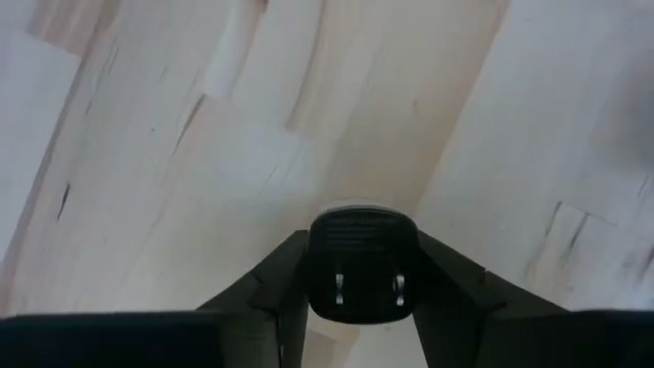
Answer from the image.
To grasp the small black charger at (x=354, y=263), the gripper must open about 3.0 cm.
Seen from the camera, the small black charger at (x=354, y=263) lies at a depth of 8.3 cm.
